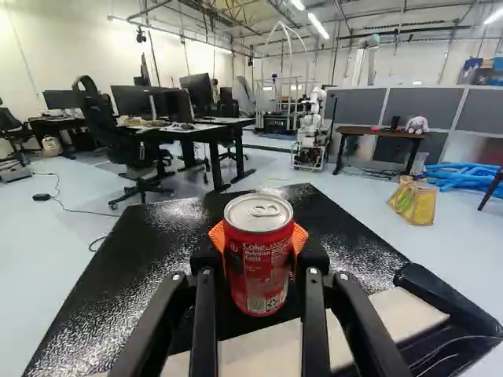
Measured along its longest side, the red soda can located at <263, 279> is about 11 centimeters.
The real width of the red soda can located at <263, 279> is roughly 5 centimeters.
